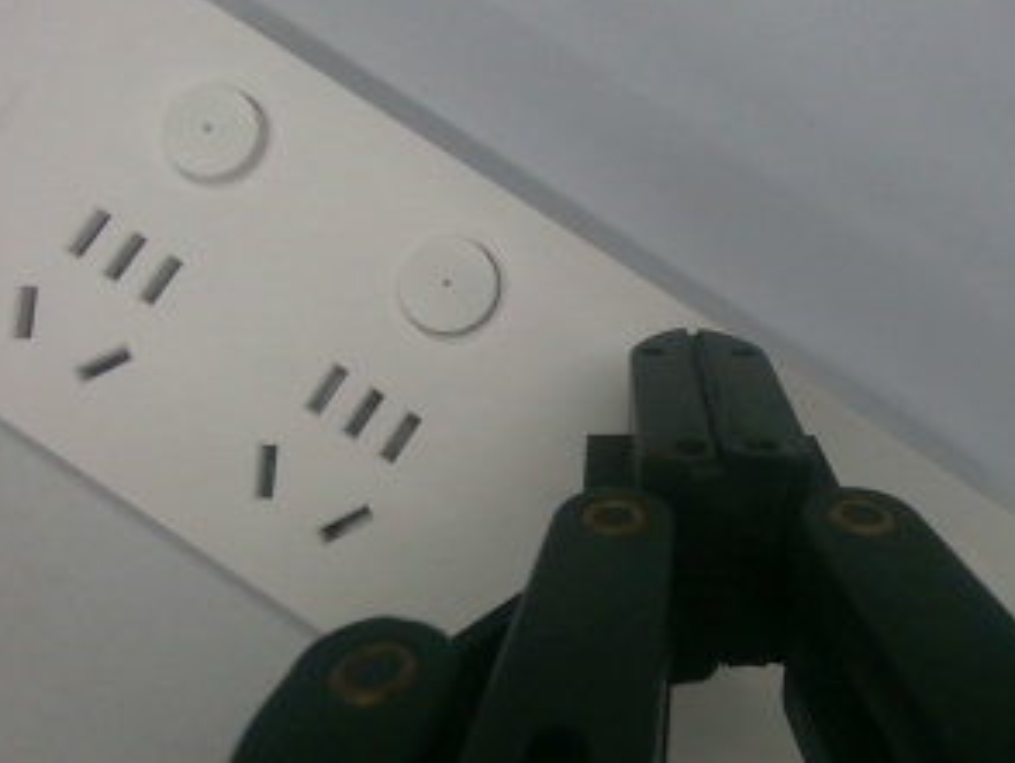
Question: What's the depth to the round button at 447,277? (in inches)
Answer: 4.2 in.

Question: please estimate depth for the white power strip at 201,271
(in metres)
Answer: Somewhere near 0.108 m.

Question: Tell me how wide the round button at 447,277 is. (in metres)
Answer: It's about 0.014 m across.

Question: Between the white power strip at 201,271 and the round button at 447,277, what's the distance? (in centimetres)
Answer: Roughly 3.5 cm in a straight line.

